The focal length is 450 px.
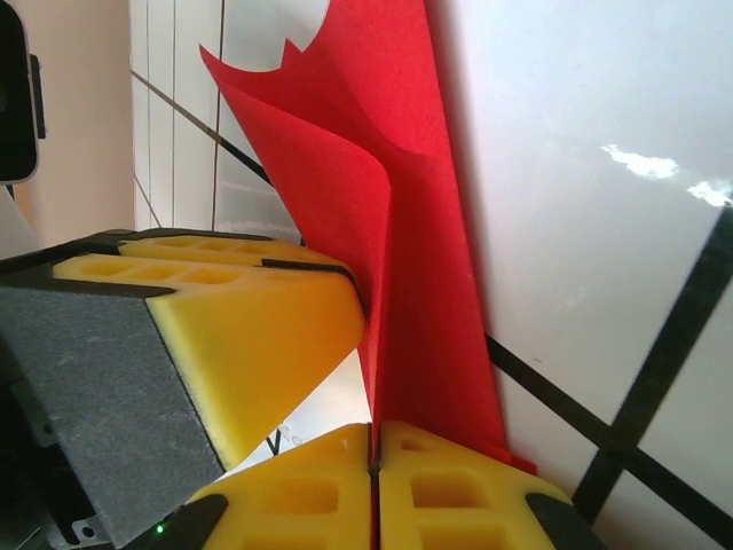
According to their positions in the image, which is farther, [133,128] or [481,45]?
[133,128]

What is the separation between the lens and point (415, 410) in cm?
9.7

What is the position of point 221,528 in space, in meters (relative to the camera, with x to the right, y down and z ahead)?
(-0.018, 0.031, 0.056)

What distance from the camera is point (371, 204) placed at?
97 mm

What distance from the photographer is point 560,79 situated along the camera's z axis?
6.4cm

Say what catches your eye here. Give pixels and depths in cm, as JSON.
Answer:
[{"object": "red paper", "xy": [378, 172], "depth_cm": 9.3}]

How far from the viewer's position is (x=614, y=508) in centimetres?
6.3

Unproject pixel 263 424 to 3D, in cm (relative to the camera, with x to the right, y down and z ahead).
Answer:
(-1.9, 2.7, 8.4)

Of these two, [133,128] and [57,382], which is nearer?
[57,382]

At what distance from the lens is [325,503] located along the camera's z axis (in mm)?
71

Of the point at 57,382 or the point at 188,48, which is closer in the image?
the point at 57,382

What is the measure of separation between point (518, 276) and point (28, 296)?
8.3 centimetres

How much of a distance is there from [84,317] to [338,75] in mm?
75

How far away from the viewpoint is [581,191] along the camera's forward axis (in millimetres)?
63

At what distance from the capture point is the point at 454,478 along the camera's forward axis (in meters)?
0.07

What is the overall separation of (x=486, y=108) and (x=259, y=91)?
80 millimetres

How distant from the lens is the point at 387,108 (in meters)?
0.09
